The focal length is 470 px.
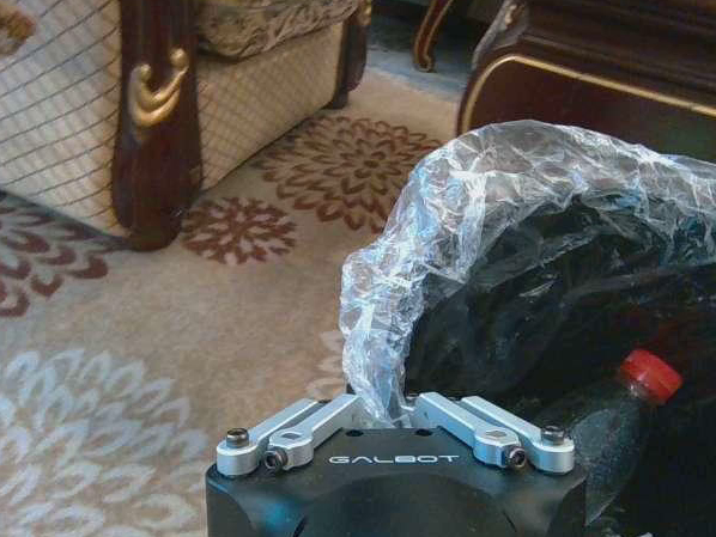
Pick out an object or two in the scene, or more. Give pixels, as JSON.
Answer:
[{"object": "red-capped bottle", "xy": [639, 388]}]

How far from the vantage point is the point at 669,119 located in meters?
0.533

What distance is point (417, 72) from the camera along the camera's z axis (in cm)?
189.3

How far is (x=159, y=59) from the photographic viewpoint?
0.646m

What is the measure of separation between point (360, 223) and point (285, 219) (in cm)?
15.6

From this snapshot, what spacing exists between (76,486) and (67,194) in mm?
415

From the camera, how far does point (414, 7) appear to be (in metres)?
2.375

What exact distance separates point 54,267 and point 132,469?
39.7 cm

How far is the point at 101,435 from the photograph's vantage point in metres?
0.551

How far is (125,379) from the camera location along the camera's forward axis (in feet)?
2.016

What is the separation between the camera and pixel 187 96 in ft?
2.385

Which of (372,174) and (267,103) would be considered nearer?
(267,103)

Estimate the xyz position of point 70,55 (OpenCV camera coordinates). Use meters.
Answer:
(-0.373, -0.276, 0.611)

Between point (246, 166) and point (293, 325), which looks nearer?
point (293, 325)

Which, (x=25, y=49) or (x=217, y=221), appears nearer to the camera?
(x=25, y=49)

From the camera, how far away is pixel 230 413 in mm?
602

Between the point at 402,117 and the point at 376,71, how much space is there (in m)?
0.437

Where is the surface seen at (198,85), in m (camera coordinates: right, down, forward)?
(-0.258, -0.296, 0.765)
